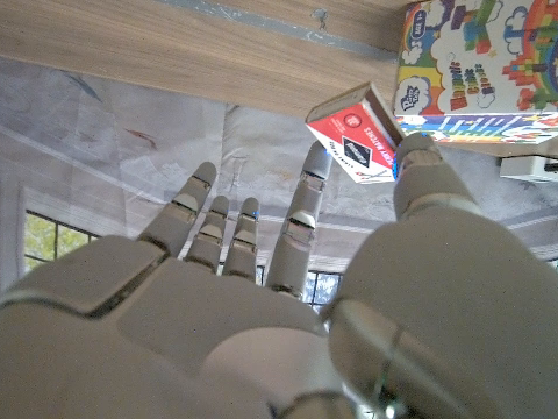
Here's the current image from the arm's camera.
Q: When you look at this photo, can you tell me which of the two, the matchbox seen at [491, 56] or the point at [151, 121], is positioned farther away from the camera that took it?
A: The point at [151, 121] sits farther back.
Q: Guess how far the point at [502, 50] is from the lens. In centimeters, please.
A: Estimated at 20.9cm.
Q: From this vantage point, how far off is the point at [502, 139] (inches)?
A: 10.5in or so.
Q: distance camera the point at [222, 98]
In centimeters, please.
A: It's 48.8cm away.
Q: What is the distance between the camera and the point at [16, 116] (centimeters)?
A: That's 40.6cm.
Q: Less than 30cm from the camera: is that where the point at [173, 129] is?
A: no
